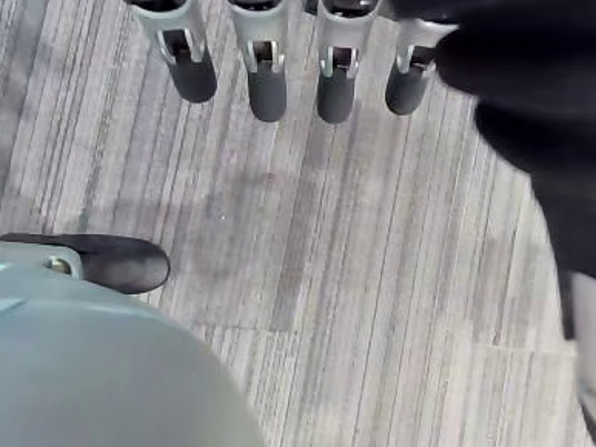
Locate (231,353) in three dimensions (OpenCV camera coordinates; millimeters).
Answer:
(-82, 158, 599)

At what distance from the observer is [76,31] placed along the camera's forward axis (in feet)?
1.834

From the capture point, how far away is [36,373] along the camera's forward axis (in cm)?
15.3

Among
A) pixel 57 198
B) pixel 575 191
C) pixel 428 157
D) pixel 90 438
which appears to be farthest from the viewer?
pixel 428 157

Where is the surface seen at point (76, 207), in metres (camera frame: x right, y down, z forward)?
(-0.257, -0.020, 0.564)

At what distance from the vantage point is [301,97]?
0.625m

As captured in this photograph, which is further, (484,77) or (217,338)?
(217,338)

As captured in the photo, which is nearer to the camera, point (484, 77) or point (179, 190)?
point (484, 77)

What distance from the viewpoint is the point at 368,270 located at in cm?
66.4

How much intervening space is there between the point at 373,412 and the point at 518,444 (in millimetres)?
290

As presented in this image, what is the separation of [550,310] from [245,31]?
2.671 ft

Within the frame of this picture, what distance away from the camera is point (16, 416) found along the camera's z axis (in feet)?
0.436

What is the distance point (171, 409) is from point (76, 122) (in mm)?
481

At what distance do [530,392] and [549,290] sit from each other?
0.550 ft

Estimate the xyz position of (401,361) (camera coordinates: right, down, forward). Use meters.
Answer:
(0.145, 0.194, 0.688)

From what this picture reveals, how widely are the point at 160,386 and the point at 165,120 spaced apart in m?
0.468

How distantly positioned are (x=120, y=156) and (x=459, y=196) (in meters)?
0.477

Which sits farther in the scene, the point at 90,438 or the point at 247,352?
the point at 247,352

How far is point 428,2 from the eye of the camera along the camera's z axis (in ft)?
0.204

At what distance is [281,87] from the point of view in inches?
7.01

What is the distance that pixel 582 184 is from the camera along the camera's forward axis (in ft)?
0.197

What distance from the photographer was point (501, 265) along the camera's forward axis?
0.754 metres

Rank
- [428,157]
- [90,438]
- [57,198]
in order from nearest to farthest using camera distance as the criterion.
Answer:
[90,438] < [57,198] < [428,157]
